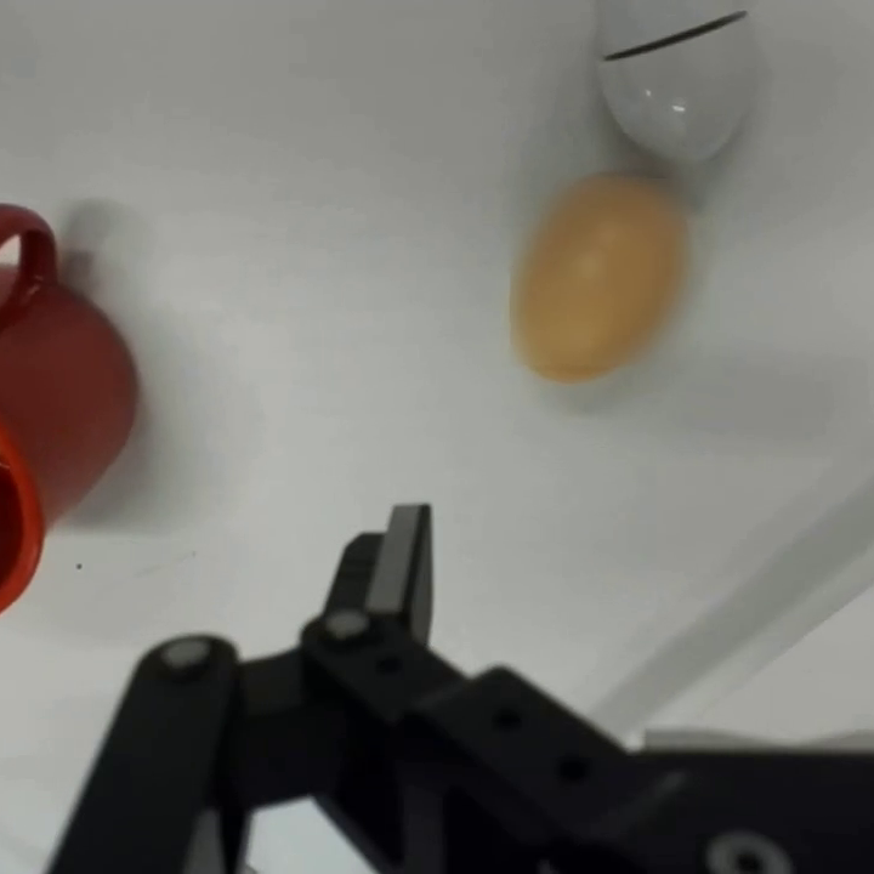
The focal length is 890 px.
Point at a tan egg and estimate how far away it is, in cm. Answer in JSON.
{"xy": [597, 278], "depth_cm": 24.5}
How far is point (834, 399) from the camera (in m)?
0.300
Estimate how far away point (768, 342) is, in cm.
29.2
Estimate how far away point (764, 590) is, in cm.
32.7
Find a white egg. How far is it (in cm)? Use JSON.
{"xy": [677, 97], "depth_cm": 22.6}
